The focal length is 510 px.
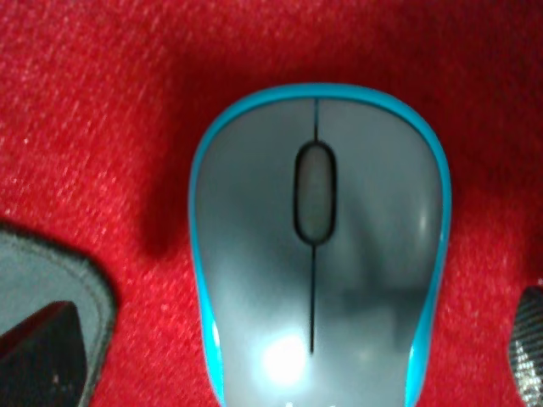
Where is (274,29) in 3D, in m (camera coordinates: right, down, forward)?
(-0.001, -0.039, 0.113)

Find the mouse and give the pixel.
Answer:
(318, 255)

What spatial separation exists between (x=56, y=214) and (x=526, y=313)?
11.7 cm

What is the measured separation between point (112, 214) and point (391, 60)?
0.08 m

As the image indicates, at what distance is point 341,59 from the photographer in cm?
11.5

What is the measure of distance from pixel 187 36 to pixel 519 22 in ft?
0.23

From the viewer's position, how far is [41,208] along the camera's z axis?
0.14 metres

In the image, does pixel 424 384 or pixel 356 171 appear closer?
pixel 356 171

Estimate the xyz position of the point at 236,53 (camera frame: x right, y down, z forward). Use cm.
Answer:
(-0.9, -3.4, 11.6)

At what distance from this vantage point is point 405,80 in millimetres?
115

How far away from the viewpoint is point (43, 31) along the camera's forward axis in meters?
0.12

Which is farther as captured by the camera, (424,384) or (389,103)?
(424,384)

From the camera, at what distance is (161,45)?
0.12m

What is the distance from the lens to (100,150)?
13.0 cm

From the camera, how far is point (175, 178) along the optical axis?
0.13 m

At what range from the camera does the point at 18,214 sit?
139mm

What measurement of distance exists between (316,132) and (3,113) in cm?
7.9
